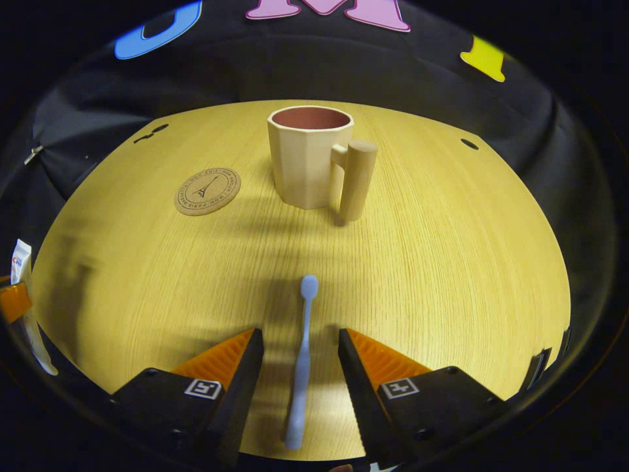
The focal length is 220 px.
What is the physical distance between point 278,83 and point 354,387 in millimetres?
616

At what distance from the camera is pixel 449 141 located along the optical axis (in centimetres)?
37.0

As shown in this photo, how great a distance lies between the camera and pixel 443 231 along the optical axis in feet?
0.692

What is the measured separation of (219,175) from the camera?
24.7 centimetres

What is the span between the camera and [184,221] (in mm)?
201

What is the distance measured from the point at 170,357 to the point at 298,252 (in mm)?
161

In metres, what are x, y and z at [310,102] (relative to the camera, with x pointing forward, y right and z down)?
(0.434, -0.001, -0.382)

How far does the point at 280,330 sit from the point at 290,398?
6.6cm

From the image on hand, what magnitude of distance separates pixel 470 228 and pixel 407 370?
0.730 feet

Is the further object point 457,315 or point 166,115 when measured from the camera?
point 166,115

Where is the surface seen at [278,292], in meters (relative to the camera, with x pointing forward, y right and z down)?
(0.164, -0.028, 0.052)

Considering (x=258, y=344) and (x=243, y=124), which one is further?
(x=243, y=124)

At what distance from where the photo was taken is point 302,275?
0.175 metres

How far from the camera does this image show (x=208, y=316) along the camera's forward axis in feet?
0.481

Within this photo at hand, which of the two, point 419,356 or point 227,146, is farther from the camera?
point 227,146

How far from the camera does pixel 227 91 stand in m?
0.403

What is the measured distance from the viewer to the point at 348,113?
1.305 feet

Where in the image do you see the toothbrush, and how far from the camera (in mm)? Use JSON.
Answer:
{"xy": [301, 367], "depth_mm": 128}
